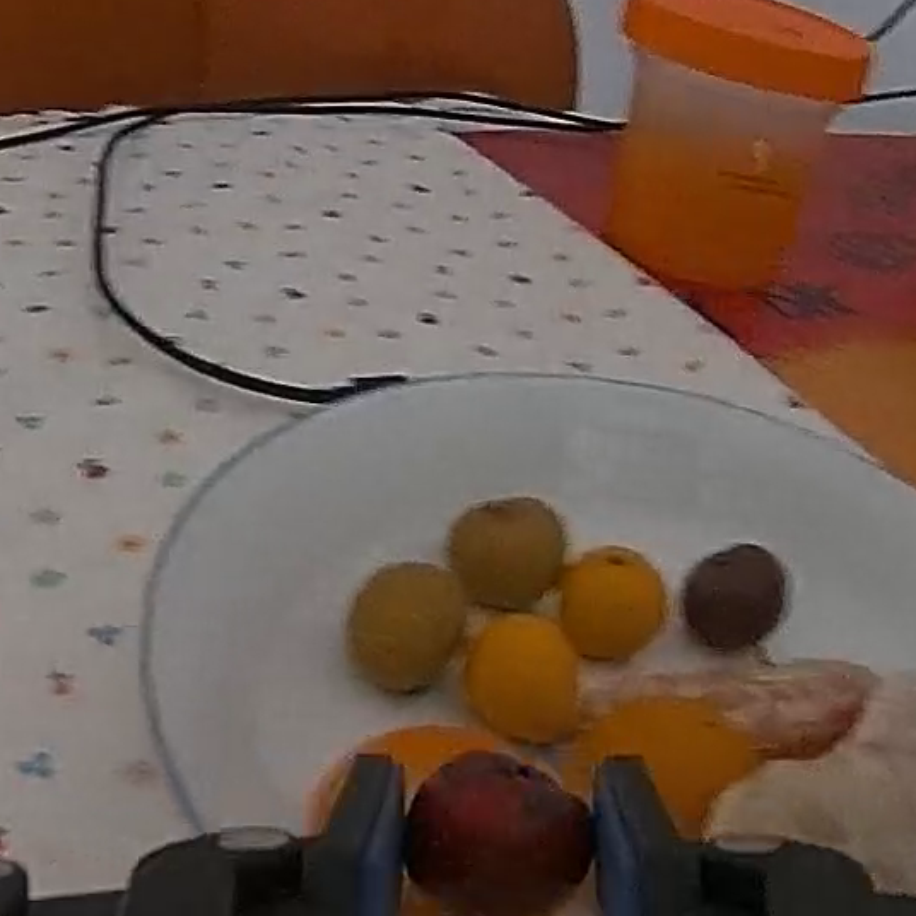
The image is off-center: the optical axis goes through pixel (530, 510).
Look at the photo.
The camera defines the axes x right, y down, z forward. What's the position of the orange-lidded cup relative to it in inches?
(3.5, -6.0, 18.1)

